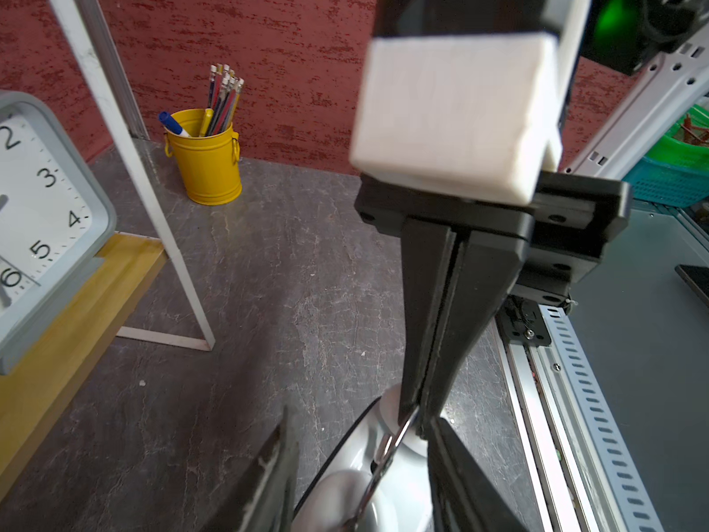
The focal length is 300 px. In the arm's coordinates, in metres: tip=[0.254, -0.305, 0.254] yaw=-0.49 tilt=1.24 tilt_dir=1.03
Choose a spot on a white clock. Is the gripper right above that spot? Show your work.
White clock: at (26, 209)
Going straight down, the gripper lands at: (351, 464)
Offset right in the image ~ -0.201 m
Offset up in the image ~ 0.120 m
Image right, in the arm's axes = (cos(yaw), sin(yaw)) = (cos(-0.49), sin(-0.49)) = (0.882, -0.471)
Image up, in the arm's axes = (-sin(yaw), cos(yaw)) = (0.471, 0.882)
Move = offset right * image right + offset up * image up = -0.201 * (0.882, -0.471) + 0.120 * (0.471, 0.882) = (-0.121, 0.201) m
Goal = tip + move = (0.254, -0.305) + (-0.121, 0.201) = (0.133, -0.104) m
Distance to move = sqrt((-0.121)**2 + 0.201**2) = 0.235 m
Lined up (within 0.02 m)? 0.235 >= 0.02, so no
